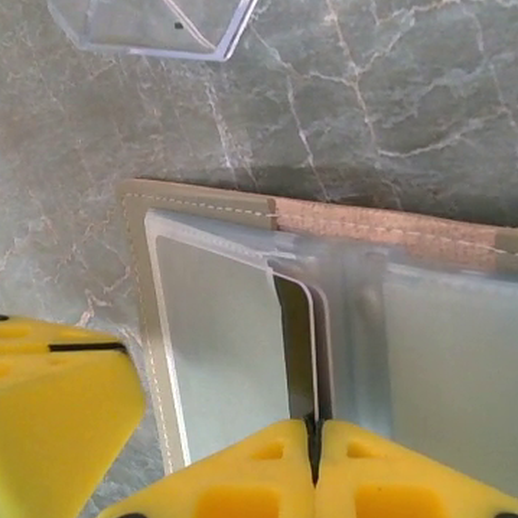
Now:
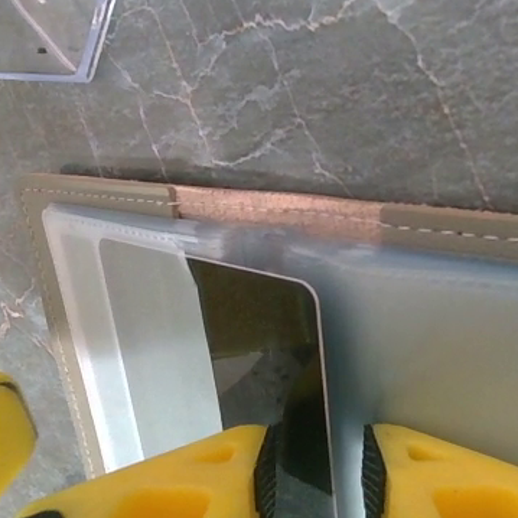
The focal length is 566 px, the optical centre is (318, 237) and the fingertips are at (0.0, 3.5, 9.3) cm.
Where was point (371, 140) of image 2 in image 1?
out of view
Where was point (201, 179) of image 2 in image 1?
[357, 171]
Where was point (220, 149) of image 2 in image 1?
[390, 138]
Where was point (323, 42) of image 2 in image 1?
out of view
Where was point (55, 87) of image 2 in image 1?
[181, 65]
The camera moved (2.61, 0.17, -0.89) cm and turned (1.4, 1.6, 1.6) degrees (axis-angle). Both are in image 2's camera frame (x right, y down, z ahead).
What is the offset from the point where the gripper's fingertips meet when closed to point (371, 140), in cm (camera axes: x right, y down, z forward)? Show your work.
Match in image 1: out of view, so can't triangulate
Depth ≈ 8.2 cm
Right of the camera = (x − centre x) × depth ÷ focal length = (371 − 318) × 8.2 ÷ 566 = 0.8 cm
Down from the camera = (y − centre y) × depth ÷ focal length = (140 − 237) × 8.2 ÷ 566 = -1.4 cm
From the fingertips = (right, down, depth) − fingertips = (0.8, -1.4, 8.2) − (0.0, 3.5, 9.3) = (0.8, -4.9, -1.1) cm
If I closed now, would that point be between the fingertips? no
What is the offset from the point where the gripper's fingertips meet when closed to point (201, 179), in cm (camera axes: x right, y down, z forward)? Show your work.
Match in image 1: (357, 171)
Lens distortion: small
Corrected for the turn = (357, 171) rotated by (-1.4, -1.6, -1.6) degrees = (339, 184)
Shift in x = 339 − 201 = 138 px
Pixels from centre = 339 − 318 = 21 px
Depth = (focal length × move right − pixels from centre × move ahead) ÷ shift = (566 × 2.61 − 21 × (-0.89)) ÷ 138 = (1477.26 − (-18.69)) ÷ 138 = 1495.95 ÷ 138 = 10.8 cm
Right of the camera = (x − centre x) × depth ÷ focal length = (201 − 318) × 10.8 ÷ 566 = -2.2 cm
Down from the camera = (y − centre y) × depth ÷ focal length = (179 − 237) × 10.8 ÷ 566 = -1.1 cm
From the fingertips = (right, down, depth) − fingertips = (-2.2, -1.1, 10.8) − (0.0, 3.5, 9.3) = (-2.2, -4.6, 1.5) cm
If I closed now, would that point be between the fingertips? no
